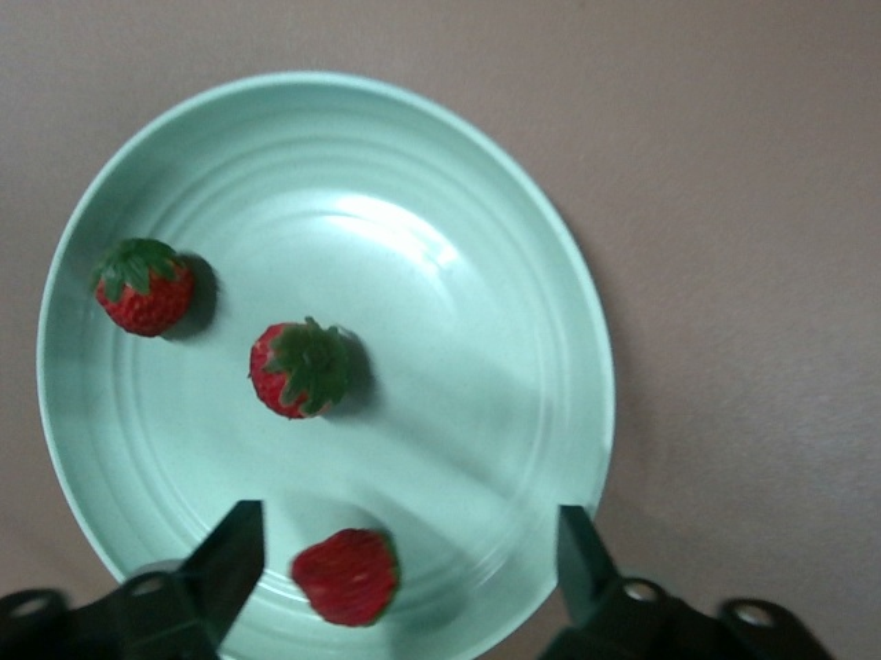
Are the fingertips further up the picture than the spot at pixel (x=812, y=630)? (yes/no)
yes
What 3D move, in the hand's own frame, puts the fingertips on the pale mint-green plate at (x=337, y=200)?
left 0.03 meters, up 0.11 meters, forward 0.02 meters
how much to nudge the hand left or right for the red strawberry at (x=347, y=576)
left 0.02 meters
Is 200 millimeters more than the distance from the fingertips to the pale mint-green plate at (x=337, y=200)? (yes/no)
yes
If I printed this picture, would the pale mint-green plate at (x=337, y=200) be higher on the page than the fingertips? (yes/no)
yes
